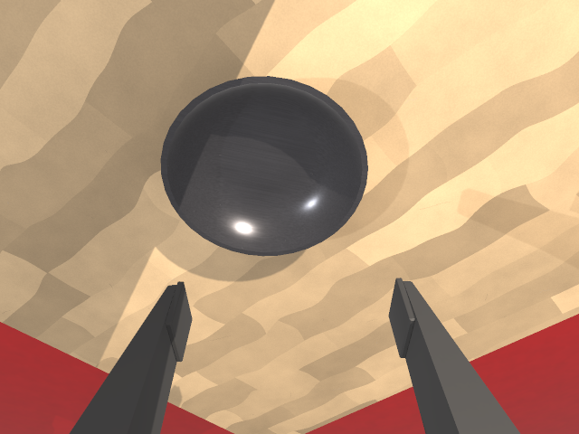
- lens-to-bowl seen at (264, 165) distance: 8.8in
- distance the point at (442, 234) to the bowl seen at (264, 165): 5.0in
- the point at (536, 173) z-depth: 9.3in
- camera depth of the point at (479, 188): 9.5in
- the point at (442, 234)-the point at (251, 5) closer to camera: The point at (251, 5)
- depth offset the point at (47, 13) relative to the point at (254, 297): -4.5in
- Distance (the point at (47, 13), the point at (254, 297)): 8.1in
